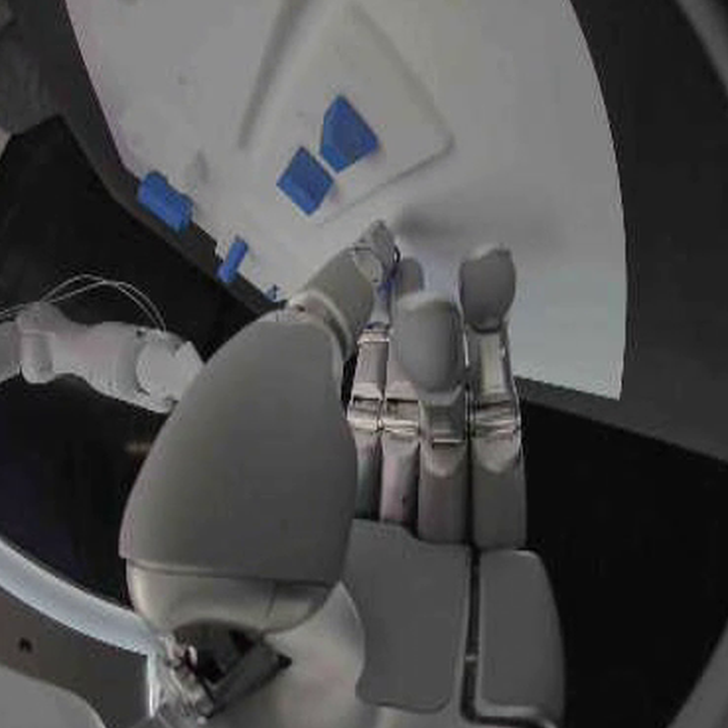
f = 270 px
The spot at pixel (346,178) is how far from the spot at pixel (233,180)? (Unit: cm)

11.4cm

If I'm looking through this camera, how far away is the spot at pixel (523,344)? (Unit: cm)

15.9cm

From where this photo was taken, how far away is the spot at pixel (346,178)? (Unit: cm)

11.3cm

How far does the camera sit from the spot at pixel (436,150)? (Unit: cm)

8.2cm

